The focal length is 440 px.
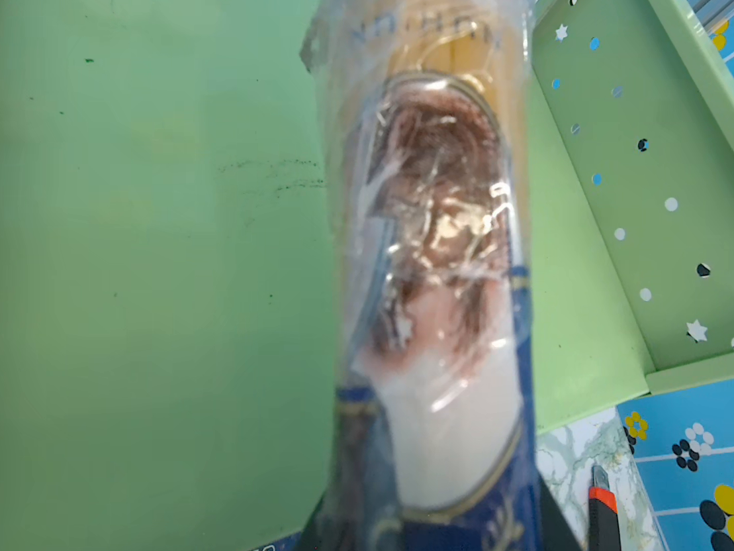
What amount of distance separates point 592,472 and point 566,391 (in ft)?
1.315

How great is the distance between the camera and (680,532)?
1.731ft

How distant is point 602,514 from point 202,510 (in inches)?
19.06

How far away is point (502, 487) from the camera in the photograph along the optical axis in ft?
0.195

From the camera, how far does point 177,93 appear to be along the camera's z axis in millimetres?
159

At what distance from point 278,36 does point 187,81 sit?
0.044 metres

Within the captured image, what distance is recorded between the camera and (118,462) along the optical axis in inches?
4.82

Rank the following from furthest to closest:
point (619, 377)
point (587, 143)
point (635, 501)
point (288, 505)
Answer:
1. point (635, 501)
2. point (587, 143)
3. point (619, 377)
4. point (288, 505)

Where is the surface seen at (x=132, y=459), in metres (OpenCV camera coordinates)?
(-0.055, 0.040, 0.124)

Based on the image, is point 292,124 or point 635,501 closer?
point 292,124

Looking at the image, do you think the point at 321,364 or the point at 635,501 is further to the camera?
the point at 635,501

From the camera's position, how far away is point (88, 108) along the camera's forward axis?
147 mm

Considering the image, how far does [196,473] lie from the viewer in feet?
0.416

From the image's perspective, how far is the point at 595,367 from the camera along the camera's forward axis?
0.185 meters

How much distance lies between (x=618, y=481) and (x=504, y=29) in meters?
0.577

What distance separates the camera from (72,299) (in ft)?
0.426

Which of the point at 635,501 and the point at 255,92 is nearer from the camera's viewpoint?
the point at 255,92

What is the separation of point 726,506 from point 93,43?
2.188ft

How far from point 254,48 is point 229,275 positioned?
90 millimetres

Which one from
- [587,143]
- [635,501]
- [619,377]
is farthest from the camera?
[635,501]

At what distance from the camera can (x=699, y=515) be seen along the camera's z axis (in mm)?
505

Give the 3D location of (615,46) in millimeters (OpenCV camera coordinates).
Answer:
(124, -106, 194)

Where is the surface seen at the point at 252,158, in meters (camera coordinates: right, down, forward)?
(-0.039, -0.039, 0.160)
